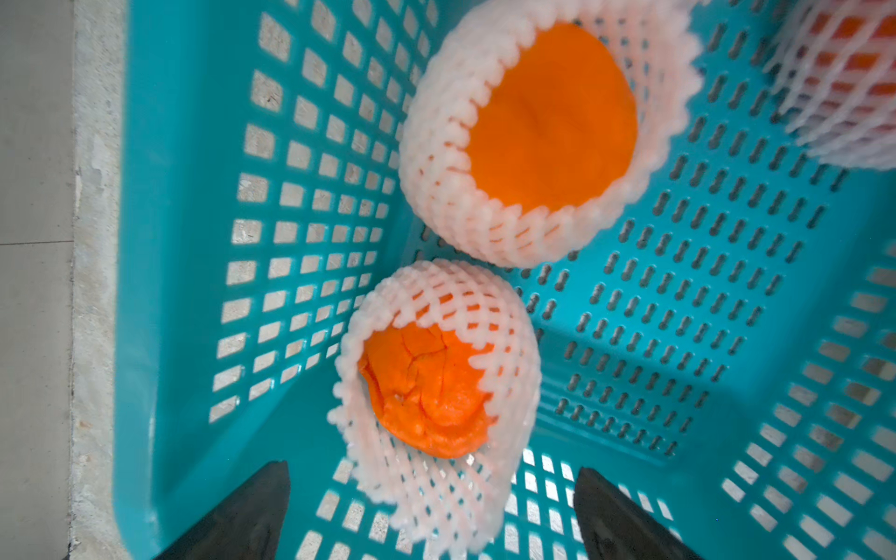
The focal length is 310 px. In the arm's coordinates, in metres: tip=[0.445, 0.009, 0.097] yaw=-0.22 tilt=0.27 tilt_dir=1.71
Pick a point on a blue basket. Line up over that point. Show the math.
Blue basket: pixel (717, 321)
Going straight down, the gripper lands at: (439, 438)
Offset right in the image ≈ 0.130 m
Offset up in the image ≈ 0.025 m
Image right, in the arm's axes = (cos(yaw), sin(yaw)) = (cos(-0.22), sin(-0.22)) = (0.976, -0.218)
Image up, in the arm's axes = (-sin(yaw), cos(yaw)) = (0.218, 0.976)
Move = offset right × image right + offset up × image up = 0.130 × (0.976, -0.218) + 0.025 × (0.218, 0.976) = (0.132, -0.004) m
New position = tip + move = (0.445, 0.009) + (0.132, -0.004) = (0.577, 0.005) m
Length of the move = √(0.132² + (-0.004)²) = 0.132 m
Lined up to begin with (within 0.02 m)? 0.132 ≥ 0.02, so no
